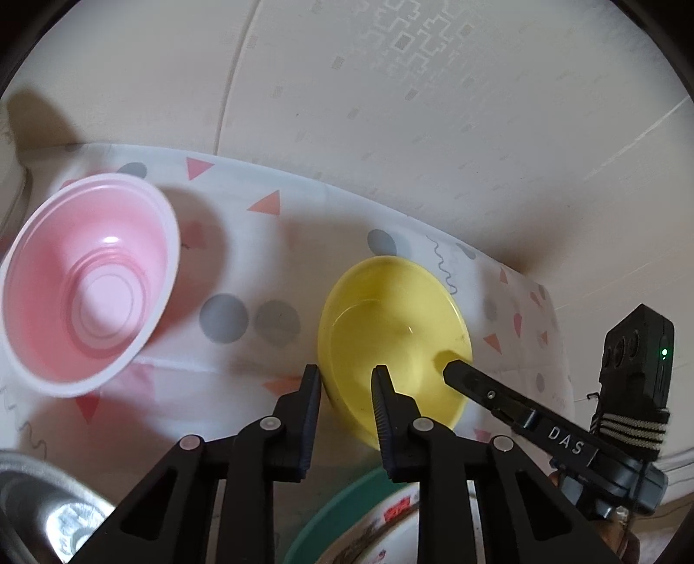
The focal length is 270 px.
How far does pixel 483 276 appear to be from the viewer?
299mm

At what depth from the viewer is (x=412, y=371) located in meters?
0.184

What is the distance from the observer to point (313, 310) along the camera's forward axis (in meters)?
0.180

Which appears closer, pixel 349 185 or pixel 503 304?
pixel 349 185

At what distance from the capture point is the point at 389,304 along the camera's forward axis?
0.191m

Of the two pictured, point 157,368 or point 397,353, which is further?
point 397,353

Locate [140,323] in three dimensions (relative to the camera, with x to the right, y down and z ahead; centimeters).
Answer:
(-12.0, 1.2, 12.3)

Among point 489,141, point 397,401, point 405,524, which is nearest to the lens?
point 397,401

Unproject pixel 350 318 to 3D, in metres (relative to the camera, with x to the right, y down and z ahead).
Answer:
(0.004, 0.010, 0.175)

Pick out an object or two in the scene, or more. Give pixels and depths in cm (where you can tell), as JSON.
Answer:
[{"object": "shiny metal bowl", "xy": [39, 512]}, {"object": "green-rimmed plate", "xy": [330, 516], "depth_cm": 11.8}, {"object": "deeper bowl", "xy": [87, 286]}]

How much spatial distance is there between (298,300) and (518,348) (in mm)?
283

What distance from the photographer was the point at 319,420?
0.154 metres

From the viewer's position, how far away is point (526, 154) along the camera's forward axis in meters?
0.197

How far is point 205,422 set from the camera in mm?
124

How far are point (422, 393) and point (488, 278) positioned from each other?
0.206 m

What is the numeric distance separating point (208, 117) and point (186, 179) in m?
0.056

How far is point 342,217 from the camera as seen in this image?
0.224 meters

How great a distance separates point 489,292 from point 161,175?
1.187 ft
